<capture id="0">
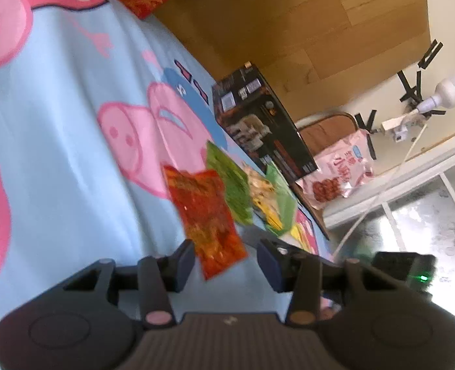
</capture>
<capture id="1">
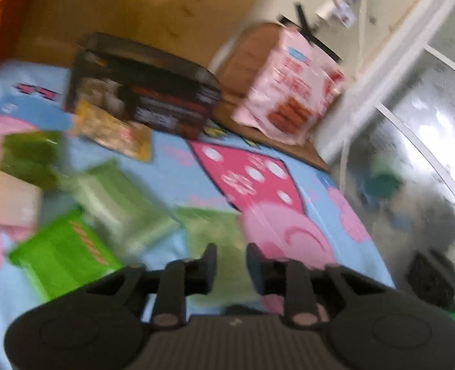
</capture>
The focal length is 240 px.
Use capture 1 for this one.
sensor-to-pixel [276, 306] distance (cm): 19.5
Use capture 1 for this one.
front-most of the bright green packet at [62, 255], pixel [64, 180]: bright green packet at [62, 255]
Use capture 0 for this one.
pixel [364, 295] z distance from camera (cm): 6.2
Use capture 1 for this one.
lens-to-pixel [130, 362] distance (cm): 4.0
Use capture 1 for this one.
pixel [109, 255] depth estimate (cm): 13.5
